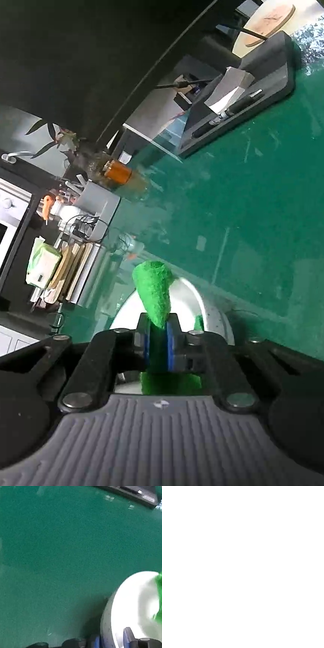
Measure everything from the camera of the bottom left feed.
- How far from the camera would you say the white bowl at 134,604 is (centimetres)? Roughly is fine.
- ~15 cm
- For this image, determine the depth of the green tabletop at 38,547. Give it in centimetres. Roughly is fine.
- ~22 cm
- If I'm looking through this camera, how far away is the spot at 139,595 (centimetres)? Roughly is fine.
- ~15 cm
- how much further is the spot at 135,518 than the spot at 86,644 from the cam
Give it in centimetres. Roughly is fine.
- ~20 cm
